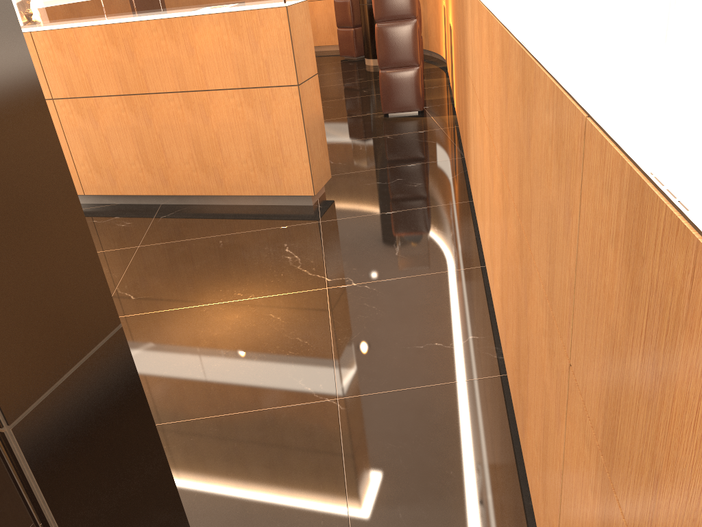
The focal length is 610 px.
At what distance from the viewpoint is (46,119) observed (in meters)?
1.34

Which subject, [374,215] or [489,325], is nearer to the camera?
[489,325]

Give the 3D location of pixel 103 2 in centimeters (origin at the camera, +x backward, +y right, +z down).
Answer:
(-440, -179, -189)

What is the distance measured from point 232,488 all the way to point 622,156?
1937mm

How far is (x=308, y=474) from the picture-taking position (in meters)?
2.30

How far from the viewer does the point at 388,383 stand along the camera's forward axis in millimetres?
2728

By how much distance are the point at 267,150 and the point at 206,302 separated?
4.91ft

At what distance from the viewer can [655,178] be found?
73 cm

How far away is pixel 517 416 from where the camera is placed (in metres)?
2.24

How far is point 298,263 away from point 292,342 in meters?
0.89

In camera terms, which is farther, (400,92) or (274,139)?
(400,92)

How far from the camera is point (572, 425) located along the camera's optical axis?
1259mm

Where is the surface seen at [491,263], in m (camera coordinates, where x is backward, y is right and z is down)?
(-2.98, 0.69, 0.00)

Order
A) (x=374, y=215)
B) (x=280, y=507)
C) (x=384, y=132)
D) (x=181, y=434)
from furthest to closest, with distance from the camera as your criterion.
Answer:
1. (x=384, y=132)
2. (x=374, y=215)
3. (x=181, y=434)
4. (x=280, y=507)

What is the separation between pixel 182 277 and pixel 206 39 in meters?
1.72

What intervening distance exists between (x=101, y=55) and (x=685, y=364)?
485cm

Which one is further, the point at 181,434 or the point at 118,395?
the point at 181,434

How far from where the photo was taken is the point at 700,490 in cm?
63

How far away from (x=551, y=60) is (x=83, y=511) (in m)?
1.52

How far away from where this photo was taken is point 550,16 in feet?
4.24

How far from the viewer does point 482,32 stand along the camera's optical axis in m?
2.86

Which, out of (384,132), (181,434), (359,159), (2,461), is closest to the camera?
(2,461)

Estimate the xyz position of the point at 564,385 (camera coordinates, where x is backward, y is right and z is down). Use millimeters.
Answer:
(-1324, 465, 265)
